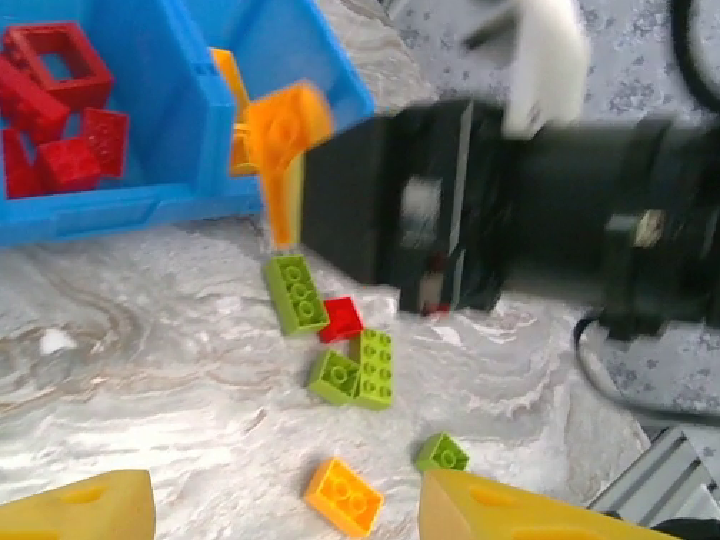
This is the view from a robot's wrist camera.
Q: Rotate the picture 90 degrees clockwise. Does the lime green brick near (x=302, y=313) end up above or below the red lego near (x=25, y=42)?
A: below
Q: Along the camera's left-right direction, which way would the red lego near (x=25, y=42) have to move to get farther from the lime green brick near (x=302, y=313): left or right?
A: left
